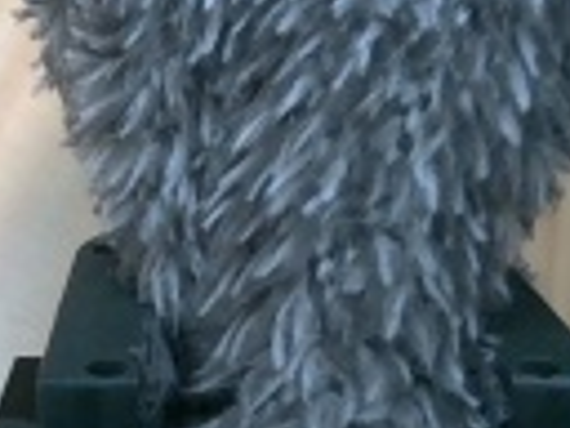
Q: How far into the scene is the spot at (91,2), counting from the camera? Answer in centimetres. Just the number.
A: 9.0
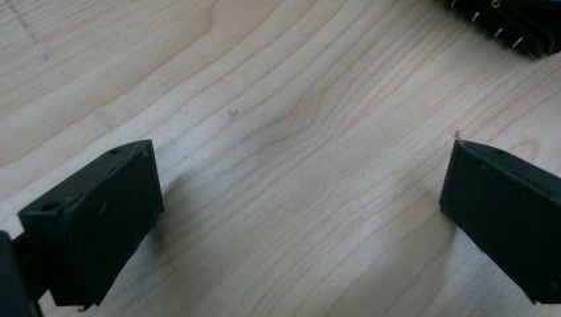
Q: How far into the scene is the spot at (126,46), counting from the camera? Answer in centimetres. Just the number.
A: 12.1
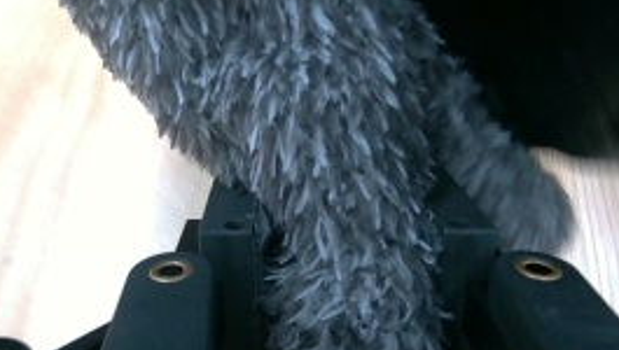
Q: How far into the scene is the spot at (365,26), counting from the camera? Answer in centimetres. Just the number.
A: 8.1
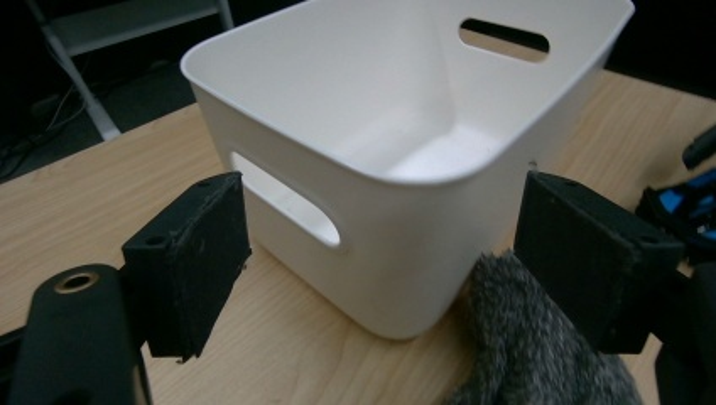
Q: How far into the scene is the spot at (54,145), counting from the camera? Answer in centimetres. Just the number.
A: 154.7
